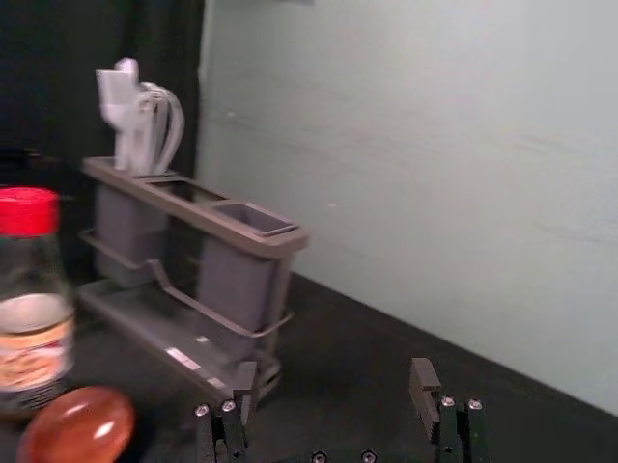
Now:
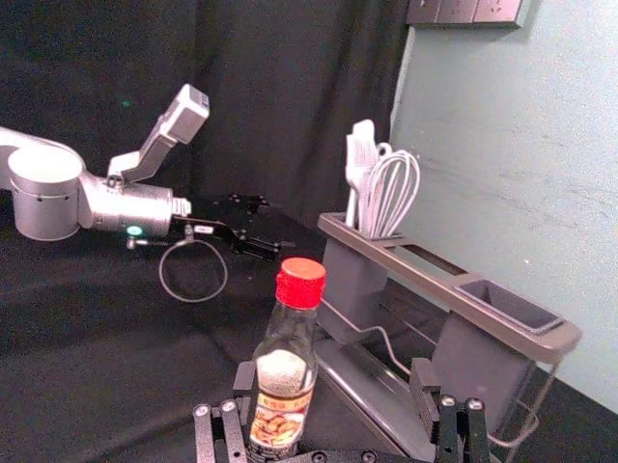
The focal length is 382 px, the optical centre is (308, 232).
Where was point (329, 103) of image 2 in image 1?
[129, 55]
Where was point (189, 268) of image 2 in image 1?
out of view
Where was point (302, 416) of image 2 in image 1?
[60, 350]
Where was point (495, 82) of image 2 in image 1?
[290, 41]
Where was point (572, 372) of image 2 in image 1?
[368, 293]
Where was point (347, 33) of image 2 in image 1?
out of view
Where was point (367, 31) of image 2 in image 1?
out of view
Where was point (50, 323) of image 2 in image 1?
out of view
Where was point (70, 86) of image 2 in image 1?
out of view
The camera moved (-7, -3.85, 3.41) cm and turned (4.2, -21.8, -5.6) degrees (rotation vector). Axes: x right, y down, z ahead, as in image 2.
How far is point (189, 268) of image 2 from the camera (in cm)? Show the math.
In image 1: out of view, so can't triangulate
Depth by eye: about 55.8 cm
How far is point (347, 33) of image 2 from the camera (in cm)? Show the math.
In image 1: out of view, so can't triangulate
Depth by eye: about 87.9 cm
